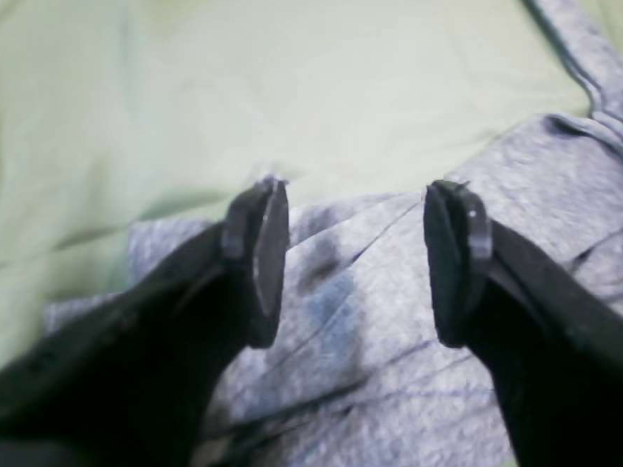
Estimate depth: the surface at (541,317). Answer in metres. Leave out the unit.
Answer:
0.06
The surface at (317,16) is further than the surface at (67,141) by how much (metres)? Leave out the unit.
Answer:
0.05
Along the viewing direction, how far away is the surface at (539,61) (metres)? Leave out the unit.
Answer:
0.29
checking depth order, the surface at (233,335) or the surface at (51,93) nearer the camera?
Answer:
surface at (233,335)
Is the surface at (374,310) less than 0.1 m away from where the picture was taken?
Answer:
no
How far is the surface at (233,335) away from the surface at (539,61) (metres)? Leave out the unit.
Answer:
0.32
